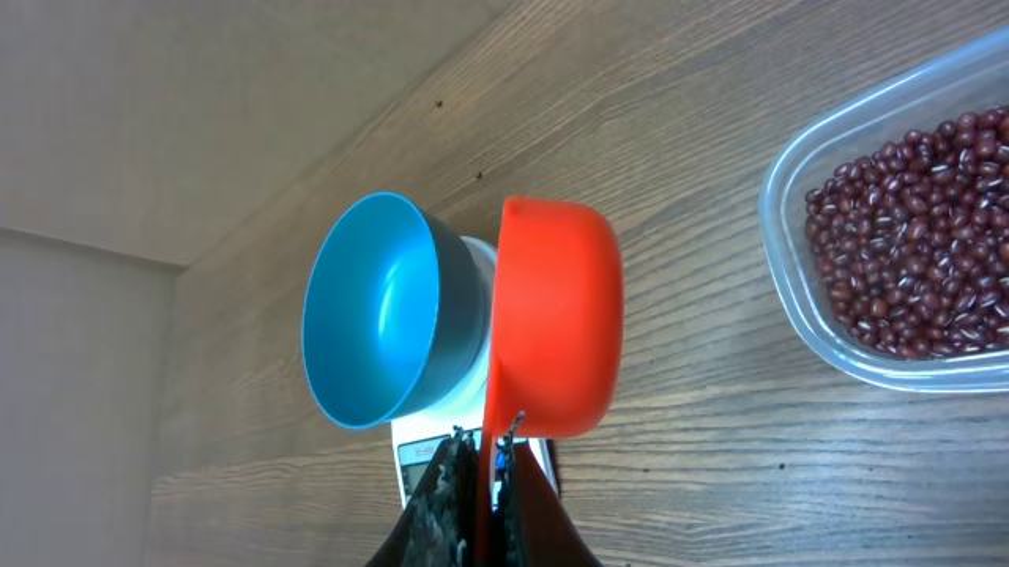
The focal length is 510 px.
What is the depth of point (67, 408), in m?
0.81
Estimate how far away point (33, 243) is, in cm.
80.4
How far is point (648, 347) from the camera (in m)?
0.32
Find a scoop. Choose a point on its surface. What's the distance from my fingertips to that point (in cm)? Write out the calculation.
Where the fingertips would meet: at (499, 468), depth ≈ 9.5 cm
Scoop: at (555, 315), depth ≈ 10.4 cm
Ahead = object depth − fingertip depth = 10.4 − 9.5 = 0.9 cm
Right of the fingertips ≈ 1.1 cm
Down from the fingertips ≈ -2.8 cm
Distance = √(ahead² + right² + down²) = √(0.9² + 1.1² + (-2.8)²) = 3.1 cm
